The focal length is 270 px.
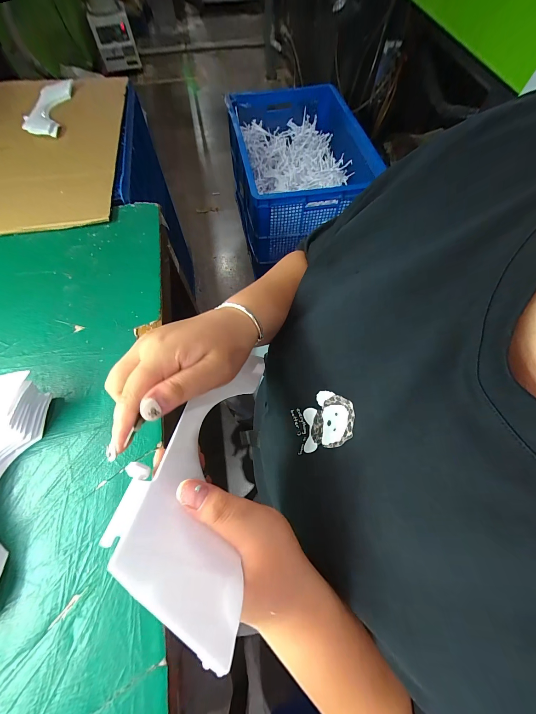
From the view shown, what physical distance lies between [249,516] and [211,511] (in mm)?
23

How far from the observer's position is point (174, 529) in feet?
0.487

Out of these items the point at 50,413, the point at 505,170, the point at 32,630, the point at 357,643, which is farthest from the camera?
the point at 50,413

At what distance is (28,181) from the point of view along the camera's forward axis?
611mm

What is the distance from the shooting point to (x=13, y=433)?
1.186 ft

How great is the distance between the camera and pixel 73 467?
376mm

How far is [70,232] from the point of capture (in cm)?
54.3

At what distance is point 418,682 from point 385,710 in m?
0.056

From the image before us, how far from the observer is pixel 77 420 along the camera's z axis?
40.3cm

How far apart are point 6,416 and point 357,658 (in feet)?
1.493

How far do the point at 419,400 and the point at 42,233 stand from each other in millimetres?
717

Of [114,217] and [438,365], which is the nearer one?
[438,365]

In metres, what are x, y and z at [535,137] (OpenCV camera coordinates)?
(0.153, -0.126, 0.154)

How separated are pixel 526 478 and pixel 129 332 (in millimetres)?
507

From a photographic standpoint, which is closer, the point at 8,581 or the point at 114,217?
the point at 8,581

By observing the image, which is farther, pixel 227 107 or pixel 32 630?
pixel 227 107

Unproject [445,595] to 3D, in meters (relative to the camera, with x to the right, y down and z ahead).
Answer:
(0.097, 0.131, 0.148)

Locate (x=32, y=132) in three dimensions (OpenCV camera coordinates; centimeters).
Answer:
(-57.3, -54.7, 65.3)

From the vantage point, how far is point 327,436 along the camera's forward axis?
0.765ft

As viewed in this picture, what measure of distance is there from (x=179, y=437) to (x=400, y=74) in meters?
2.077

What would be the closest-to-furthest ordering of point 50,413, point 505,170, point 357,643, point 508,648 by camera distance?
point 508,648 < point 505,170 < point 357,643 < point 50,413

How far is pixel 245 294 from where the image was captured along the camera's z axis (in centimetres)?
29.8

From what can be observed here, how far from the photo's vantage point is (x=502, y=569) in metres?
0.131
